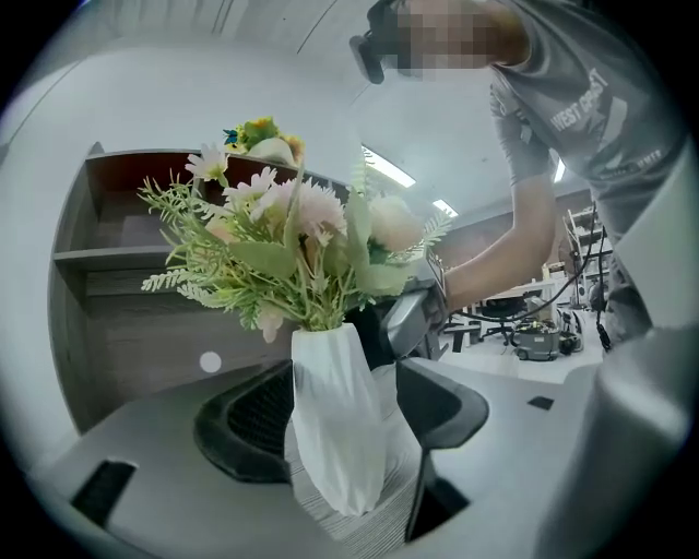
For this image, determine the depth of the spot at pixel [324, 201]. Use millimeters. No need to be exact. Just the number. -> 111
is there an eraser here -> no
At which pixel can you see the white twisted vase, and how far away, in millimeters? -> [333, 427], 91 millimetres
